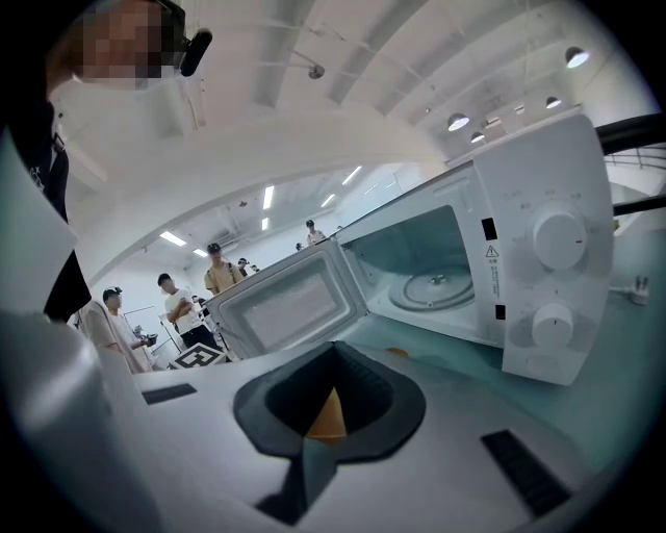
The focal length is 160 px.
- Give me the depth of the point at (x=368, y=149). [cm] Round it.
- 283 centimetres
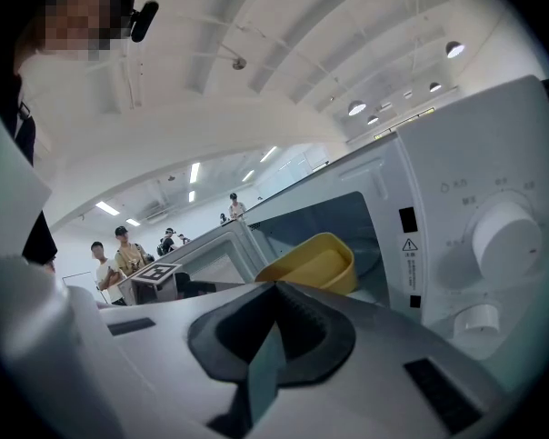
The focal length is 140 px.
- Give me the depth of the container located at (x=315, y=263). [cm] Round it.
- 25 centimetres
